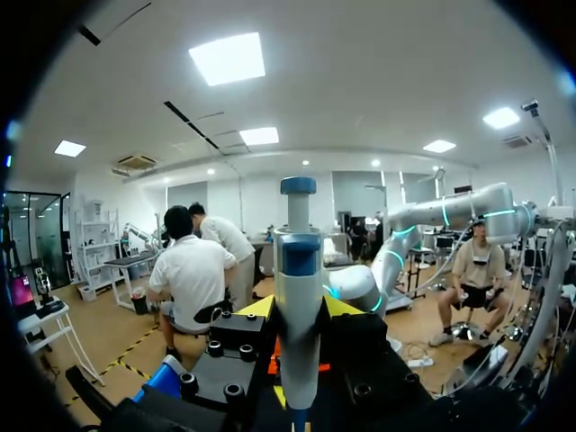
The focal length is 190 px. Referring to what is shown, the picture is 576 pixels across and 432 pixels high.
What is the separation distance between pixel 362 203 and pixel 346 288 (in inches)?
215.93

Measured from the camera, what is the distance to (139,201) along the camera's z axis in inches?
159.12

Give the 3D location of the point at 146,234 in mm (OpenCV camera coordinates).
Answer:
(-2104, 135, 2059)

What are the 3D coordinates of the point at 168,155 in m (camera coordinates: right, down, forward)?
(-2.524, -1.370, 2.965)

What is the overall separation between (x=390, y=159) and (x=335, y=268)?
3.641 m

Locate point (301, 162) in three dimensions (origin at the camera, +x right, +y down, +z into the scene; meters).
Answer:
(0.117, -1.487, 4.400)

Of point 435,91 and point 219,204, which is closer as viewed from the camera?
point 435,91

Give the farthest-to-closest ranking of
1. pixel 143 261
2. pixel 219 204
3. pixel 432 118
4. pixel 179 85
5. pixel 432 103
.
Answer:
pixel 219 204 > pixel 143 261 > pixel 432 118 > pixel 432 103 > pixel 179 85

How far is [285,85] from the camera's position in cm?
165.0

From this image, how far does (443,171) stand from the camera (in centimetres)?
340.4

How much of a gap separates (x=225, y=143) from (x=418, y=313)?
13.096ft

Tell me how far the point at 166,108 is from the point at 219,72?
34.91 inches

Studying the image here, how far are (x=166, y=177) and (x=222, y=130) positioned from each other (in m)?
2.773

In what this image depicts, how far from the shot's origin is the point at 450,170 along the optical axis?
14.232ft

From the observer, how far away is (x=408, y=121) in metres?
2.306

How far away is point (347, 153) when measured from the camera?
3.794 m

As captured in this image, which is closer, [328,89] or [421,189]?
[328,89]

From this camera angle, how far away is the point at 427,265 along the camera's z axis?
3585mm

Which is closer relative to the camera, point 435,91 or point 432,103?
point 435,91

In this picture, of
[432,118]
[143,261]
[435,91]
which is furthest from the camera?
[143,261]

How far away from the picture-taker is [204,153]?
10.929 feet

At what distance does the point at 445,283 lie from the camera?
8.035 ft

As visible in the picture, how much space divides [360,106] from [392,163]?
2.908 meters
